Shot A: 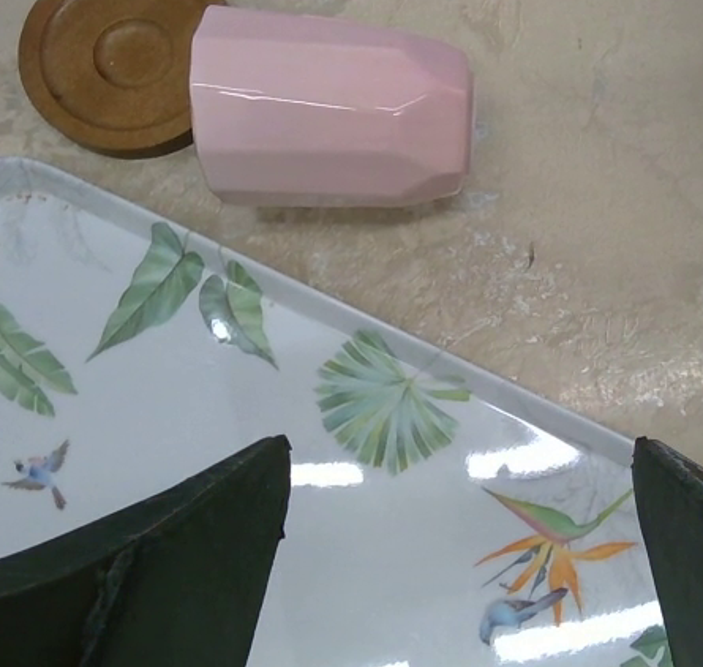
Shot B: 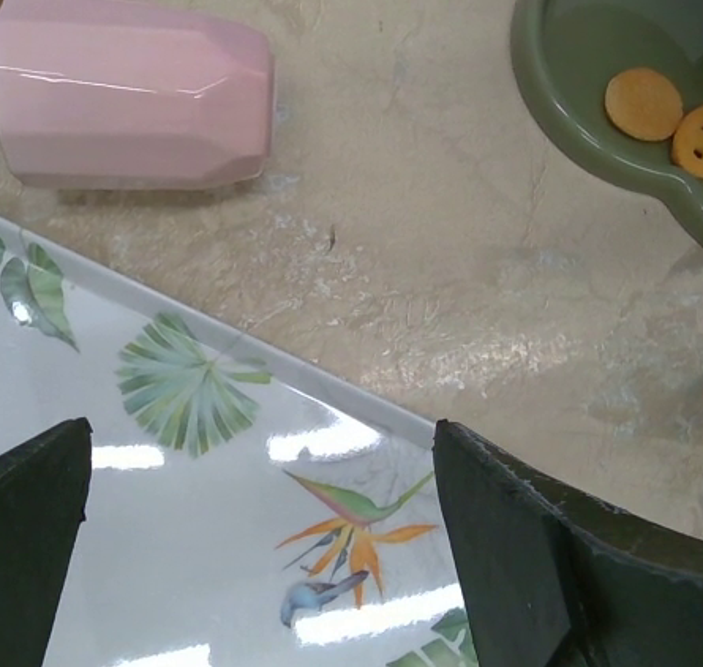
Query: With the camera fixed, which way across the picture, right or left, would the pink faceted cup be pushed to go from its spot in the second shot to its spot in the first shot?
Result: Right.
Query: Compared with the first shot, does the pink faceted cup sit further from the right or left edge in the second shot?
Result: Right.
